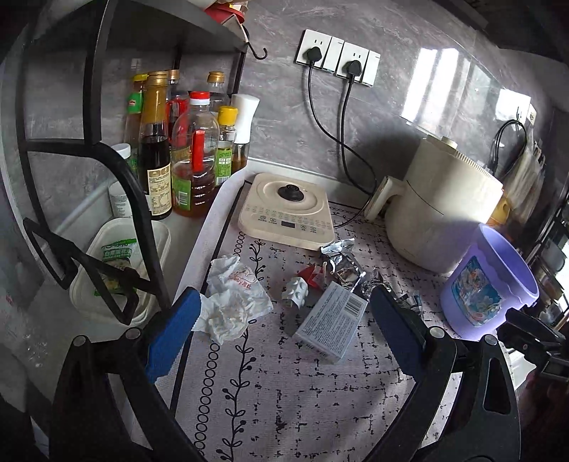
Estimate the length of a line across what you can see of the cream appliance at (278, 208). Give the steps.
True span ≈ 17.0 cm
Edges: (245, 201), (332, 221)
Apparent span = √((332 − 245)² + (221 − 201)²) = 89 px
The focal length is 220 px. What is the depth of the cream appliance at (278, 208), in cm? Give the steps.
Depth = focal length × true span ÷ apparent span = 220 × 17.0 ÷ 89 = 42.0 cm
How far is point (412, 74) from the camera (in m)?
0.357
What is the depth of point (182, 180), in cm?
32.9
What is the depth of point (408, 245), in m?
0.401
